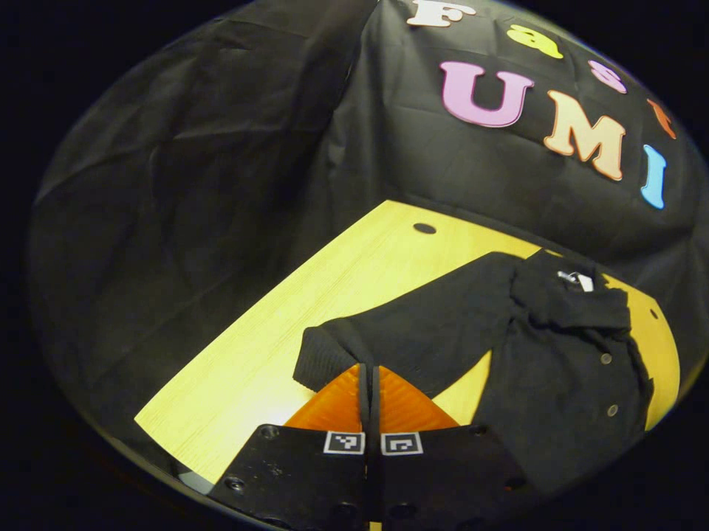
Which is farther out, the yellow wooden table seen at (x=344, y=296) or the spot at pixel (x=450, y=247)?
That would be the spot at pixel (x=450, y=247).
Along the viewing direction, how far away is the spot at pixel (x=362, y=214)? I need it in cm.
86.1 centimeters, roughly.
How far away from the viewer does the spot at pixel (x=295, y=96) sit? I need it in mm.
I'd estimate 459 millimeters.
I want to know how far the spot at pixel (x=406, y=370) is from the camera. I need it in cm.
It's 19.5 centimeters away.
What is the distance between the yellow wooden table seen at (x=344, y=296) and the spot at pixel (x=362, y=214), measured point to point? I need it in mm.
Somewhere around 630 millimeters.
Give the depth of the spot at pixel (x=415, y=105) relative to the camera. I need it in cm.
It's about 58.1 centimeters away.
